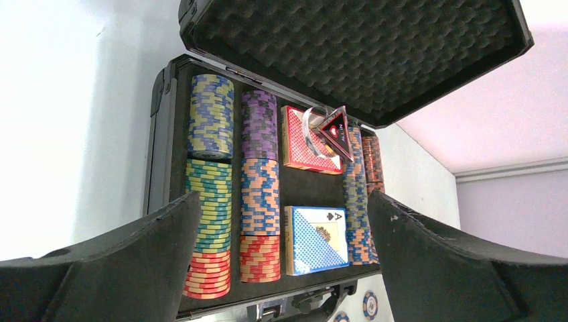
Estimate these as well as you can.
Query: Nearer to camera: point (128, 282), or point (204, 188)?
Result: point (128, 282)
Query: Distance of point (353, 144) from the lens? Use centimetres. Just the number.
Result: 37.4
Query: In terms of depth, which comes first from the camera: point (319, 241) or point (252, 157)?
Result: point (252, 157)
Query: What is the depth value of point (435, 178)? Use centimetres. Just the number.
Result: 77.1
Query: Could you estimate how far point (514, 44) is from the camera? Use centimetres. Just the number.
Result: 32.9
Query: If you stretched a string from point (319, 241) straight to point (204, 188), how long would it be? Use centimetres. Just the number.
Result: 14.0
